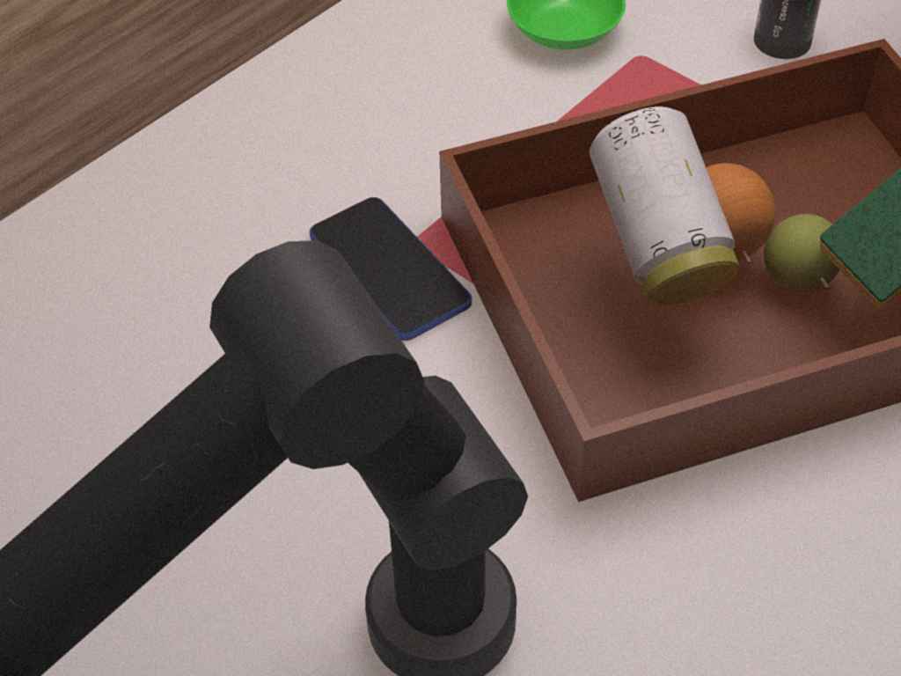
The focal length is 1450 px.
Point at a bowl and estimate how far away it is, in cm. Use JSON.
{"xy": [566, 20], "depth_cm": 137.1}
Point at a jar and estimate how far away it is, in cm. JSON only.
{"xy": [664, 206], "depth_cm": 103.9}
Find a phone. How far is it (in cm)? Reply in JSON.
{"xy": [394, 268], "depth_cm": 116.9}
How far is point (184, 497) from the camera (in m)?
0.674
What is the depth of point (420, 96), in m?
1.313
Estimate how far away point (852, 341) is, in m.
1.119
